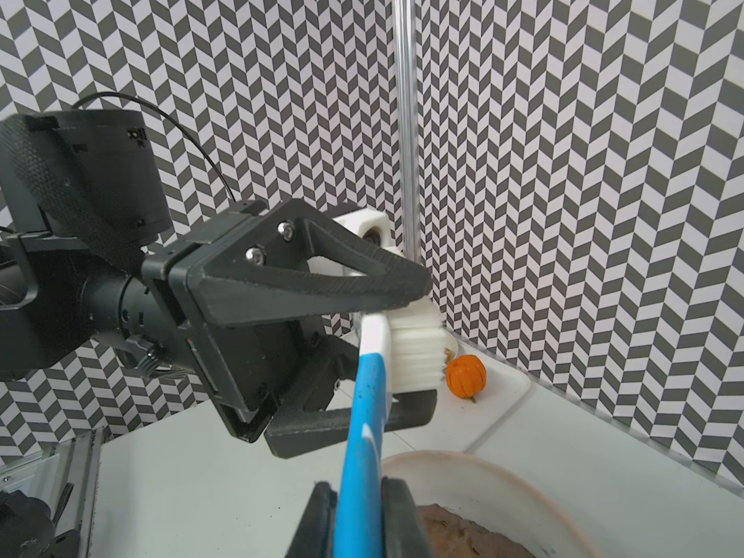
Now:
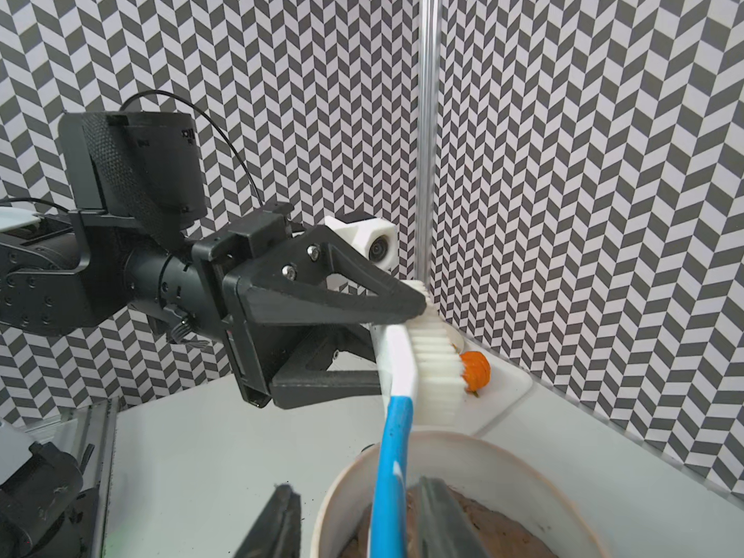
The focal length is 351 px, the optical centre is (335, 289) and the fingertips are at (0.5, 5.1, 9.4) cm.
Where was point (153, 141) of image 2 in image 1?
[91, 144]
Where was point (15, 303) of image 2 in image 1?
out of view
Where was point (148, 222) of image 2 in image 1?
[94, 240]
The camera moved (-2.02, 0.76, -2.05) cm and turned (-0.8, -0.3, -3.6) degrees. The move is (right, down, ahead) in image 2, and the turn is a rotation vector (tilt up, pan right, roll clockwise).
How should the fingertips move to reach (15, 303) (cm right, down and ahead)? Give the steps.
Match in image 1: out of view, so can't triangulate
Estimated depth ≈ 21.3 cm
Right of the camera ≈ -19.6 cm
Down from the camera ≈ 0.8 cm
From the fingertips = (right, down, depth) − fingertips = (-19.6, 0.8, 21.3) − (0.5, 5.1, 9.4) = (-20.1, -4.3, 11.9) cm
Between the fingers? no
